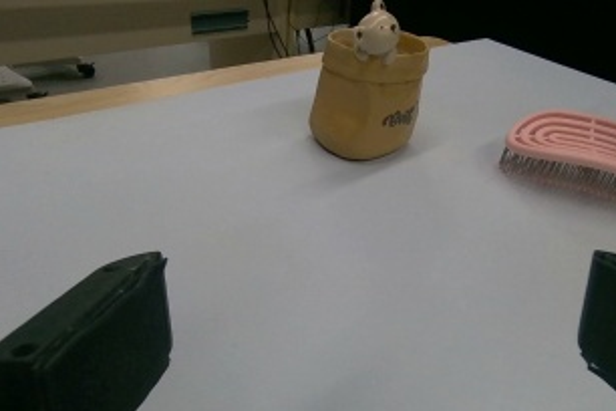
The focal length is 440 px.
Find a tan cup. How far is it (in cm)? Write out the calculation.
Position in the image: (365, 109)
Opposite edges: (319, 83), (417, 104)
Apparent span = √((417 − 319)² + (104 − 83)²) = 100 px
Real span ≈ 7.3 cm
Depth = focal length × real span / apparent span = 440 × 7.3 / 100 = 32.1 cm
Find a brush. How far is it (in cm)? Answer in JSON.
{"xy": [574, 152], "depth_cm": 31.7}
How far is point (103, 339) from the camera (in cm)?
6.8
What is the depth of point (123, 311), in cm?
7.3
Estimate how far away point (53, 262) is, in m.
0.221
